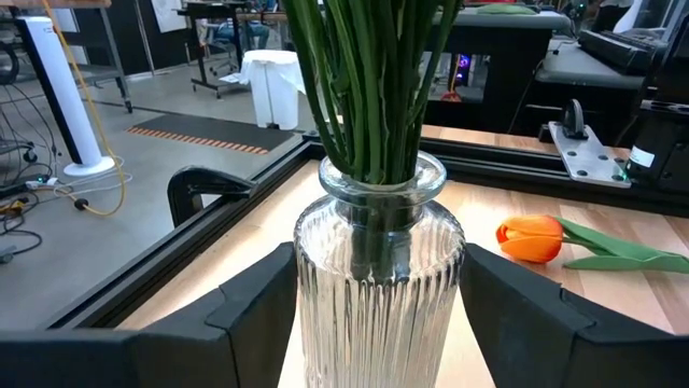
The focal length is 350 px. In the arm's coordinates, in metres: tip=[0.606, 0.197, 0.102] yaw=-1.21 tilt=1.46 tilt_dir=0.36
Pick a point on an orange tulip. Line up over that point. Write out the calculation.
Orange tulip: pixel (529, 237)
Going straight down, the gripper lands: below the image
Offset right in the image ≈ 0.119 m
Offset up in the image ≈ 0.121 m
Image right, in the arm's axes = (cos(yaw), sin(yaw)) = (cos(-1.21), sin(-1.21)) = (0.353, -0.936)
Image up, in the arm's axes = (-sin(yaw), cos(yaw)) = (0.936, 0.353)
Move = offset right × image right + offset up × image up = 0.119 × (0.353, -0.936) + 0.121 × (0.936, 0.353) = (0.155, -0.069) m
Target = tip + move = (0.606, 0.197) + (0.155, -0.069) = (0.761, 0.128) m
Distance to move = √(0.155² + (-0.069)²) = 0.170 m
Lined up already (within 0.02 m)? 0.170 ≥ 0.02, so no
